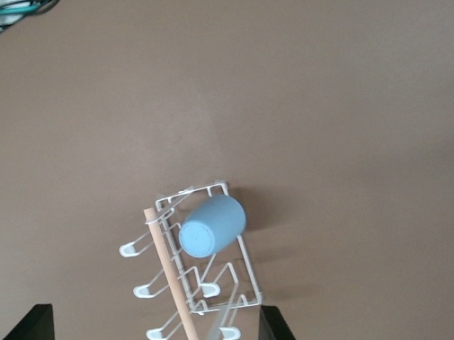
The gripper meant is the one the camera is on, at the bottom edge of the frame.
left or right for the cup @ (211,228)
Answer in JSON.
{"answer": "right"}

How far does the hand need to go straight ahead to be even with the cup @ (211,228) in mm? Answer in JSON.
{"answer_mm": 290}

